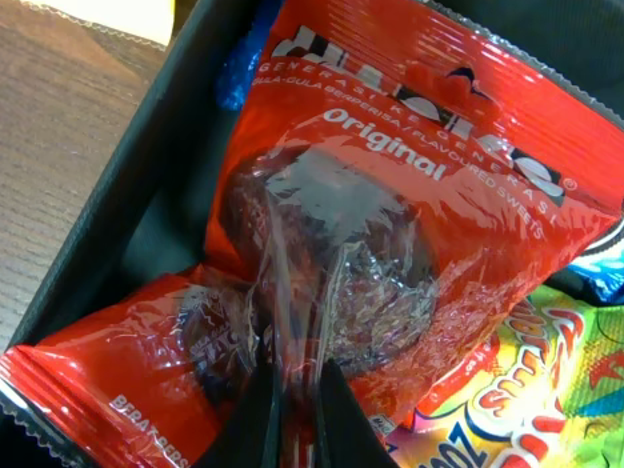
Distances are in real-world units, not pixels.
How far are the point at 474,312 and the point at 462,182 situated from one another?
0.034m

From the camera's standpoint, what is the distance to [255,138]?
4.30 inches

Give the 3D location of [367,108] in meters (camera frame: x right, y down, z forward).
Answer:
(0.014, -0.033, 0.113)

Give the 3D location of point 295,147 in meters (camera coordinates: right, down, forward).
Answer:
(-0.004, -0.022, 0.108)

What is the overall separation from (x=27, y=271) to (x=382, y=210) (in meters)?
0.128

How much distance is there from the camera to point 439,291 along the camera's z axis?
0.359ft

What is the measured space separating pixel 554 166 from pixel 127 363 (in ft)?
0.393

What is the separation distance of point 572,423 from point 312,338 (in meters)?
0.126

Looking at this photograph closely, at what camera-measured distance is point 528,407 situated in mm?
154

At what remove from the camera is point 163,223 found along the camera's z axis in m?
0.147

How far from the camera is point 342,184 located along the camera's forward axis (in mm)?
106

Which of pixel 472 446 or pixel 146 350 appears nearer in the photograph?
pixel 146 350

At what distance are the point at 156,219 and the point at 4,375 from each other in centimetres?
7.2

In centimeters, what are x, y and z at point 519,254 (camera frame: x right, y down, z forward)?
(5.4, 0.5, 11.6)

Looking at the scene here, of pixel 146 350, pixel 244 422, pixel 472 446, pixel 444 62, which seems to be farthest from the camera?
pixel 472 446

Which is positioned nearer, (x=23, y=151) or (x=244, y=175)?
(x=244, y=175)

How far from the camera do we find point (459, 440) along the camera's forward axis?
0.149 metres

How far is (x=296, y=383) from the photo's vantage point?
0.282 feet

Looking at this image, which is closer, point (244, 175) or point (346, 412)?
point (346, 412)

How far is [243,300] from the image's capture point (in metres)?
0.102

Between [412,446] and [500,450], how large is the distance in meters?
0.034

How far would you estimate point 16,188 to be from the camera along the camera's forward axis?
149mm

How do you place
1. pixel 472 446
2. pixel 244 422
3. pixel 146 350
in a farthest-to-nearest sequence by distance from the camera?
1. pixel 472 446
2. pixel 146 350
3. pixel 244 422
